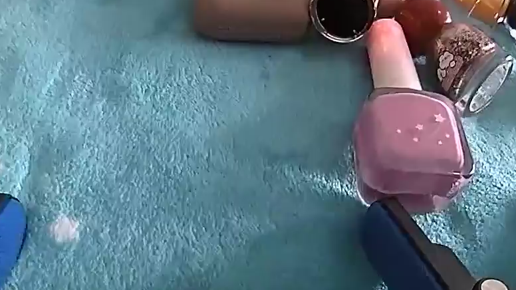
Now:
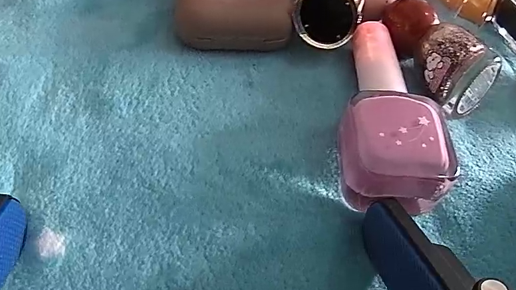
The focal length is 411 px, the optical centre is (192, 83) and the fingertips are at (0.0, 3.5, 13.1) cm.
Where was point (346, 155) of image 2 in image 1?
[363, 150]
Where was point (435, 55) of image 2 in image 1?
[448, 54]
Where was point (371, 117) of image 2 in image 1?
[388, 113]
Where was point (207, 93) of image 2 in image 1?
[223, 83]
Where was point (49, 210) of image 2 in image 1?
[64, 195]
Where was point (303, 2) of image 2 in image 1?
out of view
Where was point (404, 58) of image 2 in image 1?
[417, 55]
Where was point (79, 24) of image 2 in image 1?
[97, 12]
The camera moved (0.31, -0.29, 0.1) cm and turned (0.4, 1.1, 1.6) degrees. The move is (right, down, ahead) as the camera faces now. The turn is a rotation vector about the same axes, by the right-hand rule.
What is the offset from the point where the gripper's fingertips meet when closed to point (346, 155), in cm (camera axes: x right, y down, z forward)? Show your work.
Same point in image 1: (363, 150)
Lens distortion: too large to triangulate
Depth ~ 11.5 cm
Right of the camera ~ 4.6 cm
Down from the camera ~ 2.1 cm
Offset = (right, down, depth) - fingertips = (4.6, 2.1, 11.5) - (0.0, 3.5, 13.1) = (4.6, -1.4, -1.6) cm
Between the fingers? maybe
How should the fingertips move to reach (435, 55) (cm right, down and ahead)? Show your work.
Same point in image 1: (448, 54)
Lens distortion: too large to triangulate
Depth ~ 13.6 cm
Right of the camera ~ 9.2 cm
Down from the camera ~ -1.1 cm
Offset = (right, down, depth) - fingertips = (9.2, -1.1, 13.6) - (0.0, 3.5, 13.1) = (9.2, -4.6, 0.5) cm
Between the fingers? no
